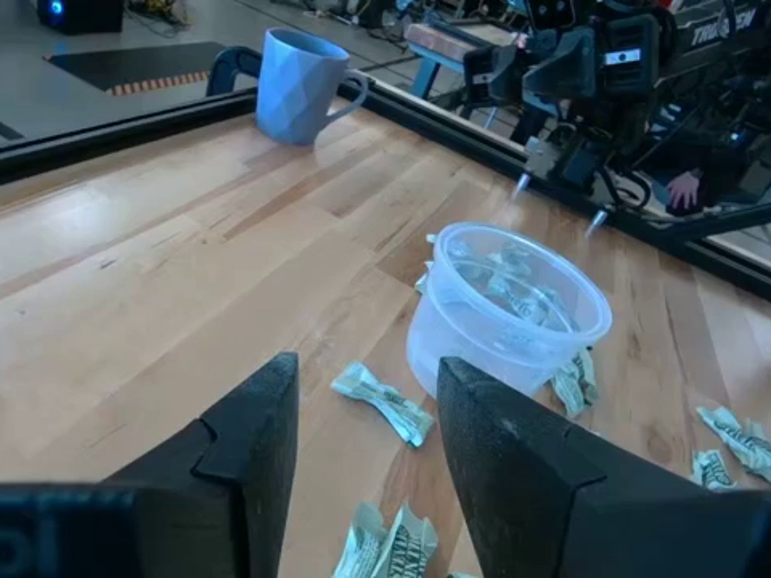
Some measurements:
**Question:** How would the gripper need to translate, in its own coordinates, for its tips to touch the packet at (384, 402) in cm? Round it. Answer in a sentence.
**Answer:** The move that takes the tool tip to the packet at (384, 402), in its own frame, is 2 cm right, 11 cm down and 17 cm forward.

